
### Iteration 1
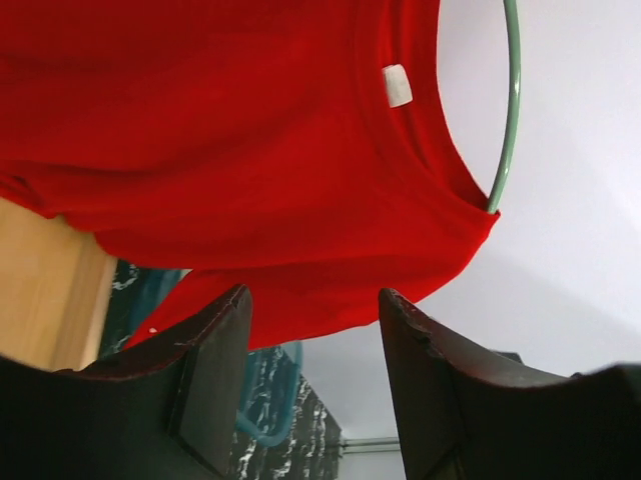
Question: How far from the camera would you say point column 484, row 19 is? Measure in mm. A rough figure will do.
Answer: 443 mm.

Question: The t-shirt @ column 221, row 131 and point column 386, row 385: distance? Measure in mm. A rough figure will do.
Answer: 789 mm.

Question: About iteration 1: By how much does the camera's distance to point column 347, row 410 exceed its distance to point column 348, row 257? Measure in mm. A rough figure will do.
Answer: 684 mm.

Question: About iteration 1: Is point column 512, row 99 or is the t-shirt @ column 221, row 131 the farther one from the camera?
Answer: The t-shirt @ column 221, row 131.


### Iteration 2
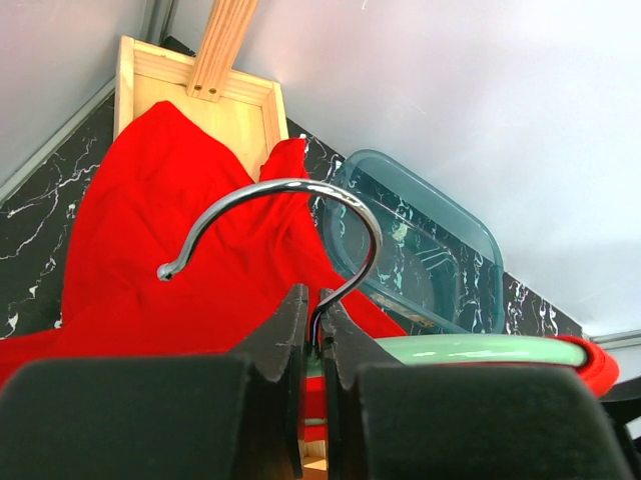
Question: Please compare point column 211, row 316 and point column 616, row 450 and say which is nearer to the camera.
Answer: Point column 616, row 450.

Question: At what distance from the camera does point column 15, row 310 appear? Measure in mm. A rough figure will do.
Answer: 386 mm.

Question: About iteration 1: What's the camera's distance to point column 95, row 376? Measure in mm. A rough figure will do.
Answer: 62 mm.

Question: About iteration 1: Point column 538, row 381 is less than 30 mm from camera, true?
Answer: No.

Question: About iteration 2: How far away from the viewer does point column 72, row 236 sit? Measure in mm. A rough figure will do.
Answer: 395 mm.

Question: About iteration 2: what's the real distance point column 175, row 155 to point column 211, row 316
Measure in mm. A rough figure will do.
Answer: 231 mm.

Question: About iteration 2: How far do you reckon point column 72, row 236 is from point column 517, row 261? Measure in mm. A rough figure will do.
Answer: 810 mm.

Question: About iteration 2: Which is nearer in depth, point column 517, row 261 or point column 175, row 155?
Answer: Point column 175, row 155.

